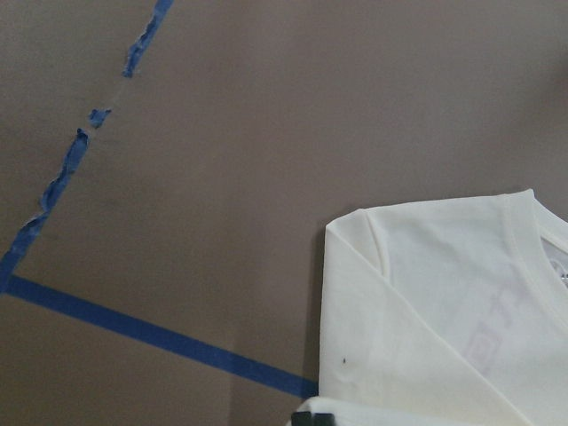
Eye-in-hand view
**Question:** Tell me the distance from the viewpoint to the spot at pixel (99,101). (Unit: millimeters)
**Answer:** 262 mm

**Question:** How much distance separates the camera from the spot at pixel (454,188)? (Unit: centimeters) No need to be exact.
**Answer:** 29 cm

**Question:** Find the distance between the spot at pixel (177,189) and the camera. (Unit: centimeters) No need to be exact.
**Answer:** 25 cm

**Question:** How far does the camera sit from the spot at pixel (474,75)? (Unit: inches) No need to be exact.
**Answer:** 13 in

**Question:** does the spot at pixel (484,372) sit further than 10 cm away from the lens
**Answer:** yes

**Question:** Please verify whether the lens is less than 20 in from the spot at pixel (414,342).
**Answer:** yes

